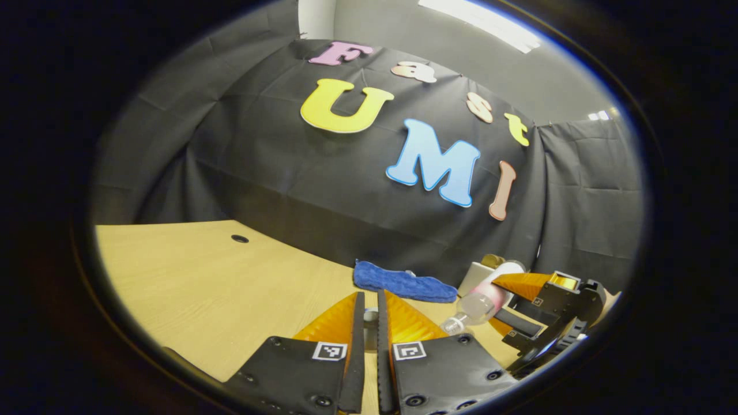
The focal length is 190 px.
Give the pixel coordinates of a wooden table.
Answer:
(202, 282)

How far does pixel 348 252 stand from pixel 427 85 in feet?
3.48

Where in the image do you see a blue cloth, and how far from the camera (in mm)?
[403, 282], 542 mm

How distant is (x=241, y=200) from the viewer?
2.018 ft

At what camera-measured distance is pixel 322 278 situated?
45.5 cm

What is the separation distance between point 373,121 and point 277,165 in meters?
0.44

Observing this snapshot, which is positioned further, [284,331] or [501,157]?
[501,157]

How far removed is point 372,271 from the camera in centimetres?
57.1

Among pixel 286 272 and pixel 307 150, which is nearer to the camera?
pixel 286 272

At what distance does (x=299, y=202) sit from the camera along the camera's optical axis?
24.90 inches

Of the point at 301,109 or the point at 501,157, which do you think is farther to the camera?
the point at 501,157

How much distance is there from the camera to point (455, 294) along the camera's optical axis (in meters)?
0.51

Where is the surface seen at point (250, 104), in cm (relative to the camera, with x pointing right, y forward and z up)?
(-56.0, 59.1, 59.4)

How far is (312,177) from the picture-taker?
63.7cm

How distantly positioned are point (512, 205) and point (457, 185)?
36.3cm

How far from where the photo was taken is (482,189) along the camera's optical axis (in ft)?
2.33

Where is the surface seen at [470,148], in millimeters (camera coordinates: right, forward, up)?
(479, 720, 352)

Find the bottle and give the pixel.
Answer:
[481, 302]

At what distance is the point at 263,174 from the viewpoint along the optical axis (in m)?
0.62

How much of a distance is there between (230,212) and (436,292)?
85.0 cm
